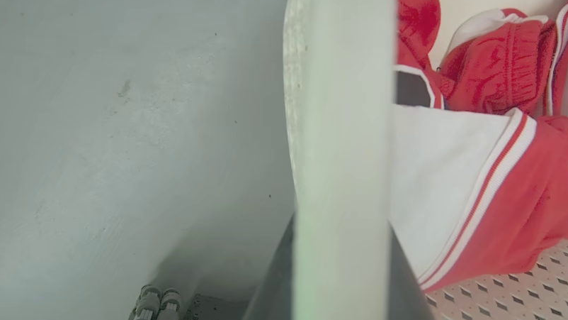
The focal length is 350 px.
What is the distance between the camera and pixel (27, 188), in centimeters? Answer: 39.8
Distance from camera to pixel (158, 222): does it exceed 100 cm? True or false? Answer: False.
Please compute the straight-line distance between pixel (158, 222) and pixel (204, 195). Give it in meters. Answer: 0.058
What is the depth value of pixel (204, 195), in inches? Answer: 16.6
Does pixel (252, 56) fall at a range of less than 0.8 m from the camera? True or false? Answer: True.
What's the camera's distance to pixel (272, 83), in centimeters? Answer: 39.8
